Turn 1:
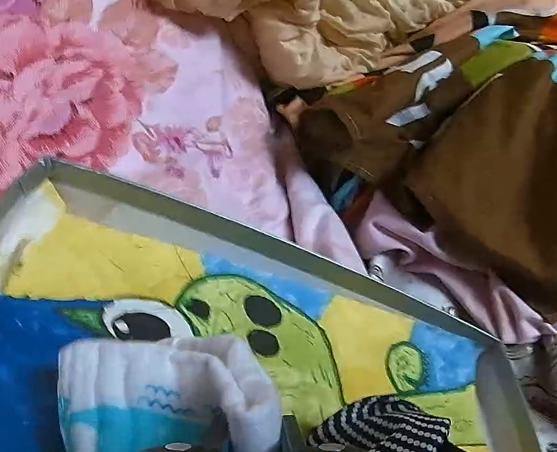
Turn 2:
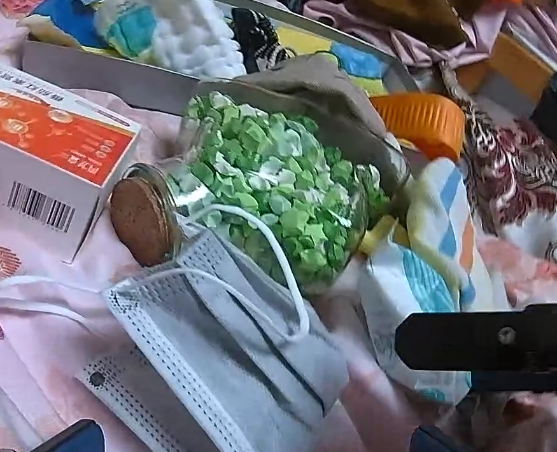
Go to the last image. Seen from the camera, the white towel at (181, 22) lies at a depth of 0.327 m.
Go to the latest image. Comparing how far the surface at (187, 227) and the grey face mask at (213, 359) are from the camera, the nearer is the grey face mask at (213, 359).
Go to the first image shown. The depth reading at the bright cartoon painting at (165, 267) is 0.266 m.
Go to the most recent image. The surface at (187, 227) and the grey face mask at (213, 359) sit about 0.082 m from each other.
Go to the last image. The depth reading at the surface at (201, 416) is 0.128 m.
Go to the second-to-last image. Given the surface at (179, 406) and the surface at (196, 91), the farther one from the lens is the surface at (196, 91).
